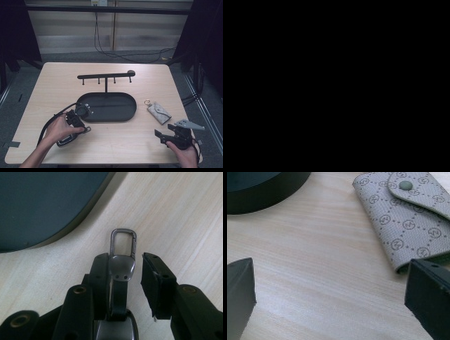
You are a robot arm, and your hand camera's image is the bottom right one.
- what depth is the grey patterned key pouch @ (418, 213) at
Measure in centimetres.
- 17.0 cm
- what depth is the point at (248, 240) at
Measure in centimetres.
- 19.3 cm
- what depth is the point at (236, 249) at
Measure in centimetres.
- 18.8 cm
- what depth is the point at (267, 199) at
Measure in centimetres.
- 20.8 cm
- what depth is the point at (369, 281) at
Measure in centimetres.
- 16.4 cm
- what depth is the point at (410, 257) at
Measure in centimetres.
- 15.3 cm
